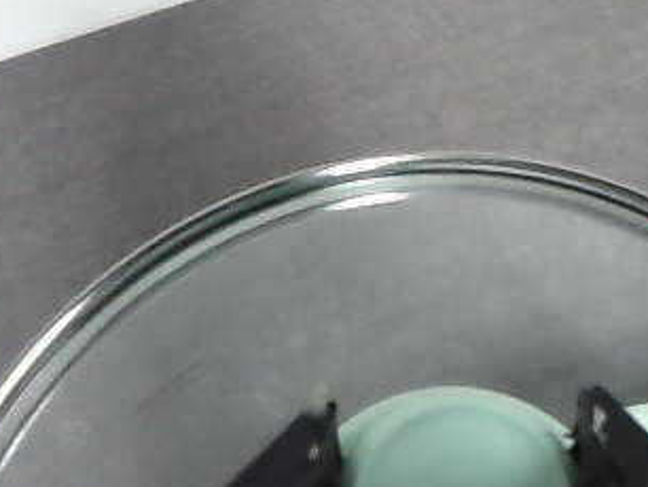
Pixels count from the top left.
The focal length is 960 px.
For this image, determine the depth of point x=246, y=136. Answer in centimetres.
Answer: around 49.5 centimeters
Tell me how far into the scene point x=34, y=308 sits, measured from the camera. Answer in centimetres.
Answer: around 45.7 centimeters
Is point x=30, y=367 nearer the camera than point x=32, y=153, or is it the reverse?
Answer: point x=30, y=367
